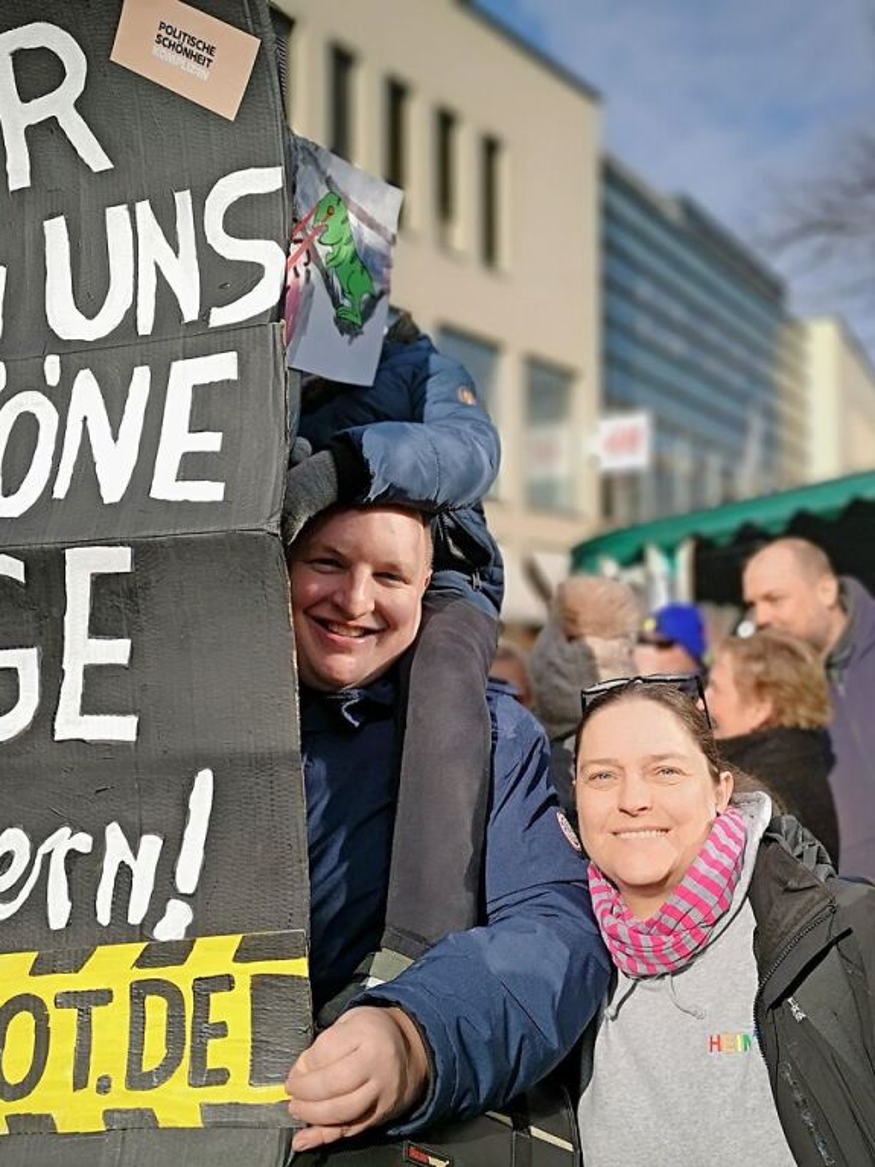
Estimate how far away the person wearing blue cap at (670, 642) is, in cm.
533.6
